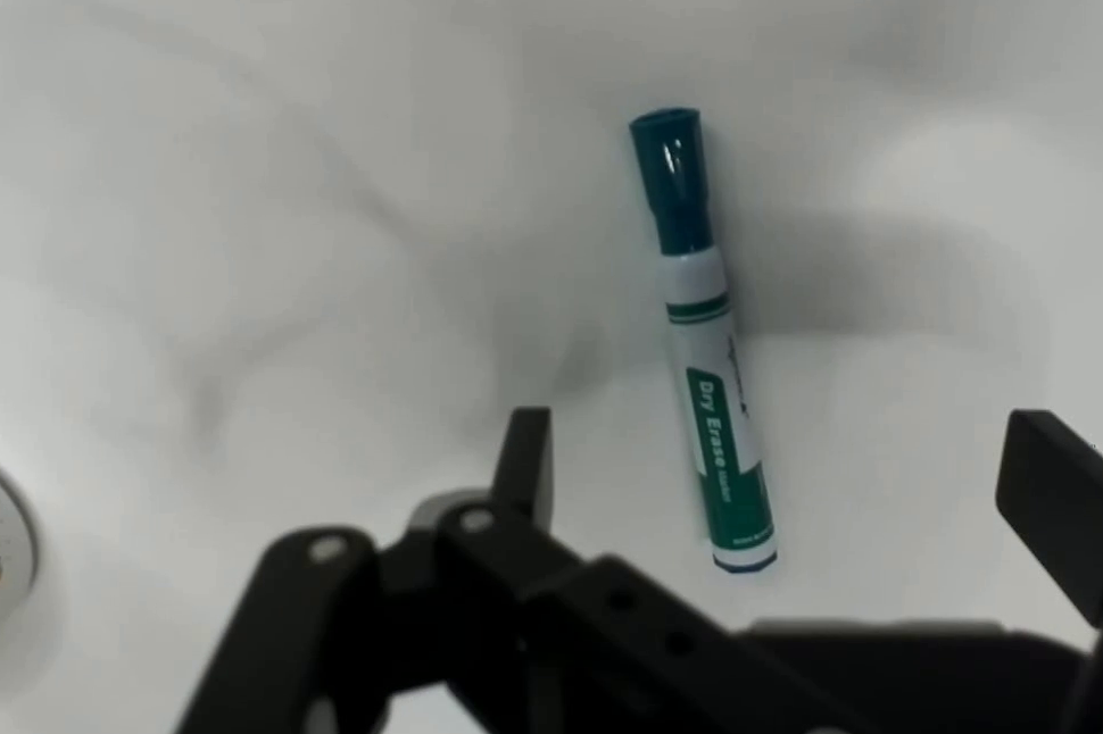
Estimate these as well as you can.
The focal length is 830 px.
Determine the physical width of the teal cap @ (669, 127). Give it in meters. ~0.016 meters.
The teal cap @ (669, 127): how long, in meters? ~0.037 meters.
